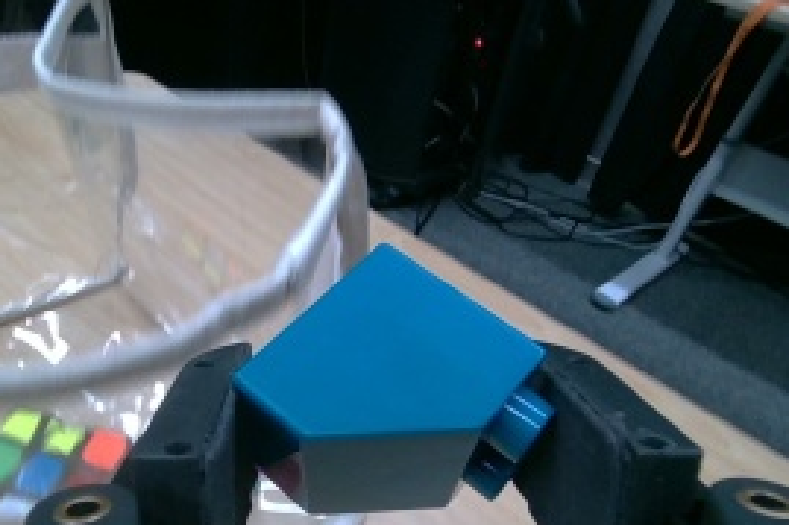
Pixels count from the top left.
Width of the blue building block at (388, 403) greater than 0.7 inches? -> Yep
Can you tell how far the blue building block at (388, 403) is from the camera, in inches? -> 3.3
